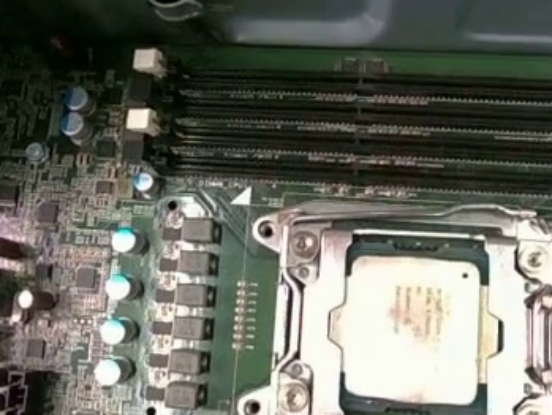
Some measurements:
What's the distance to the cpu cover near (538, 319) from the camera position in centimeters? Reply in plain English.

It's roughly 18.4 cm from the lens.

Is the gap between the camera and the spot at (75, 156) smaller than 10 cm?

Nope

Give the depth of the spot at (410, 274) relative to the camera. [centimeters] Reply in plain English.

18.8 cm, roughly.

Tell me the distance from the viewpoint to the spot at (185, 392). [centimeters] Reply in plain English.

About 18.9 cm from the camera.

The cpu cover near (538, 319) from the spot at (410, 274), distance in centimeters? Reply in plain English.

About 3.9 cm.

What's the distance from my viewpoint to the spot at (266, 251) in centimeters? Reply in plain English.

About 20.1 cm from the camera.

